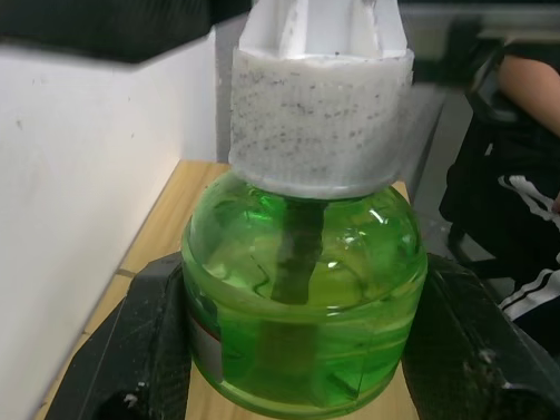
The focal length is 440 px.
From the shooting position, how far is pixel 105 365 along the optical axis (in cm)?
5.9

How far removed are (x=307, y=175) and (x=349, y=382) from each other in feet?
0.121

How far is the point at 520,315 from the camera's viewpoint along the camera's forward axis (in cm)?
83.9

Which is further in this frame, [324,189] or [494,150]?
[494,150]

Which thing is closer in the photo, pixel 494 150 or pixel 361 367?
pixel 361 367

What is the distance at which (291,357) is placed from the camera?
2.69 inches

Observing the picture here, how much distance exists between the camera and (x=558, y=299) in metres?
0.822

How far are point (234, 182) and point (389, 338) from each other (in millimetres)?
35

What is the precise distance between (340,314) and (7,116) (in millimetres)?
309

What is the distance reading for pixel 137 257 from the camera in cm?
46.5

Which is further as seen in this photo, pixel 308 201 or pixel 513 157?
pixel 513 157

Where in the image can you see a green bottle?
(301, 295)

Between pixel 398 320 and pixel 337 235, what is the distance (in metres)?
0.018

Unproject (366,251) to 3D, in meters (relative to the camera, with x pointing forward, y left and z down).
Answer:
(0.066, -0.013, 0.006)

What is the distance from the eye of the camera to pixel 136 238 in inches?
19.44

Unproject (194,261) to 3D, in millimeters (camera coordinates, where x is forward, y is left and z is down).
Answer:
(71, 14, 8)

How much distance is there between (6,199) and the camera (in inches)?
11.55

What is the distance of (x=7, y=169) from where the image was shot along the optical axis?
11.55 inches
